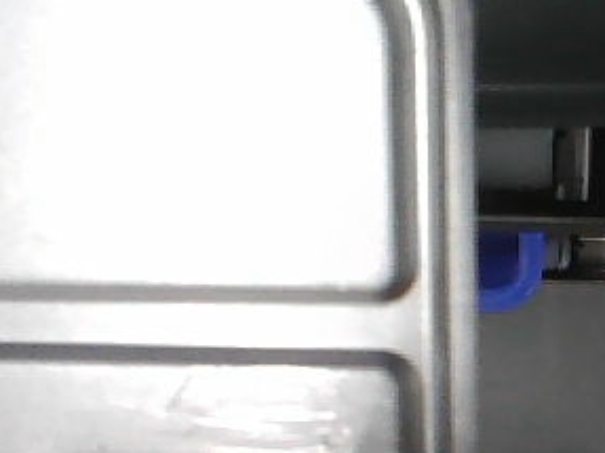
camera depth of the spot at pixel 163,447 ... 14.2 cm
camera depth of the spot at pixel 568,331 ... 97.4 cm
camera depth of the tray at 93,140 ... 13.8 cm
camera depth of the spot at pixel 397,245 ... 12.8 cm
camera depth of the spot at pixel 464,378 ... 12.3 cm
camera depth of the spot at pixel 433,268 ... 12.6 cm
